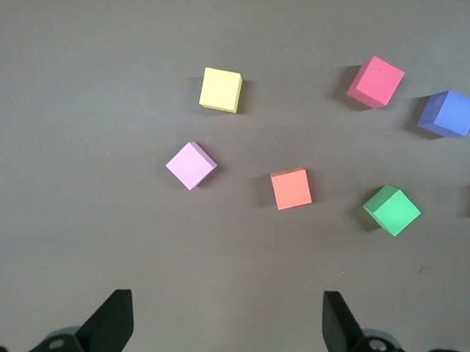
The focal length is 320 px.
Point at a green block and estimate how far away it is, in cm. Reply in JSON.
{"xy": [390, 208], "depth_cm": 56.3}
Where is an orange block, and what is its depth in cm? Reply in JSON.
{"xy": [290, 183], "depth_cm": 56.5}
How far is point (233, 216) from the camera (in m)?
0.642
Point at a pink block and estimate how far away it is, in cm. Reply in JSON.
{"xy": [377, 80], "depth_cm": 53.6}
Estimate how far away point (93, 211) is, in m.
0.650
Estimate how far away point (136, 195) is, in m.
0.642
